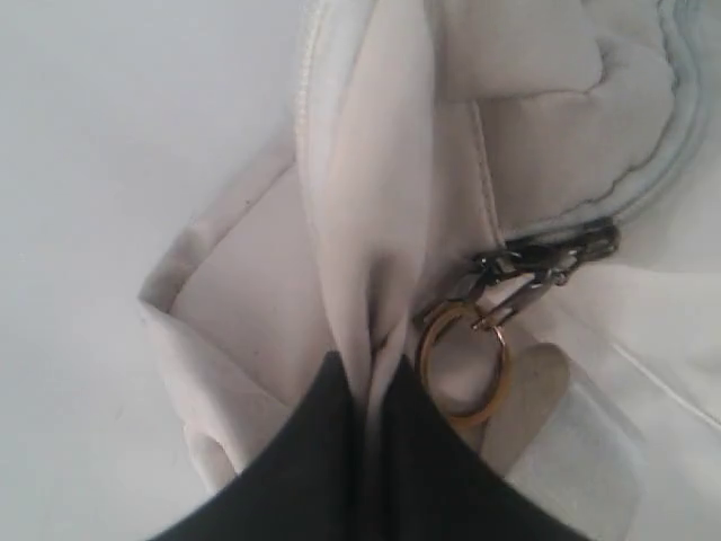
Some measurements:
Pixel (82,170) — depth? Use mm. 225 mm.
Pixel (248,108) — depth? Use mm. 263 mm.
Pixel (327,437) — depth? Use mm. 83 mm.
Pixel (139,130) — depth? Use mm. 240 mm.
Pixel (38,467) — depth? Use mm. 201 mm.
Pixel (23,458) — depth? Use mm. 200 mm.
